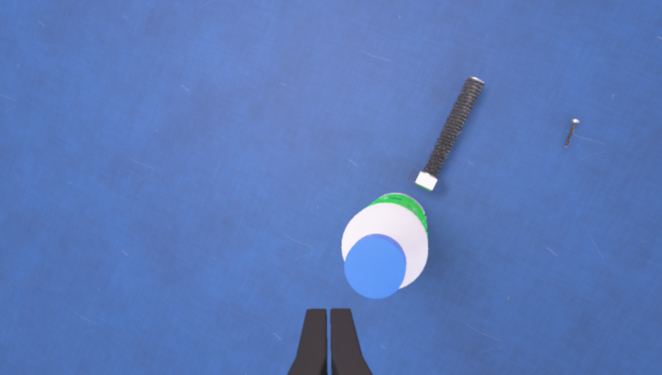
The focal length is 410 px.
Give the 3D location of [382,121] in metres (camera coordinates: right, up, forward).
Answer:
(0.045, 0.057, 0.360)

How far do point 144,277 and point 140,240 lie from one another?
0.038 m

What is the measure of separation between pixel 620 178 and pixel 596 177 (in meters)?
0.017

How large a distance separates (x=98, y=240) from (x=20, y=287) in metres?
0.117

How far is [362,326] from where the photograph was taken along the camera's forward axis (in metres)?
0.373

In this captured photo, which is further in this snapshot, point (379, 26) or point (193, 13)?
point (193, 13)

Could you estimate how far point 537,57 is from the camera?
33.0cm

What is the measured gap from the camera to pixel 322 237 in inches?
14.84

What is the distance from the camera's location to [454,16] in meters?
0.342

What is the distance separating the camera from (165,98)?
0.404 meters

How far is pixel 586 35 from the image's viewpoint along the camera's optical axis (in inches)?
12.67

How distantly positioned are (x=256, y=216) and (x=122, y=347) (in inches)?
8.07

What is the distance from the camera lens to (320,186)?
0.375 metres

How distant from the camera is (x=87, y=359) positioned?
0.440 meters

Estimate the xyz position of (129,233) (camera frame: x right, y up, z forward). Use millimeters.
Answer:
(-204, -46, 421)

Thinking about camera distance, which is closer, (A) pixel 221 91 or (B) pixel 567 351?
(B) pixel 567 351

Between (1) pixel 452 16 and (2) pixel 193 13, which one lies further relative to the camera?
(2) pixel 193 13

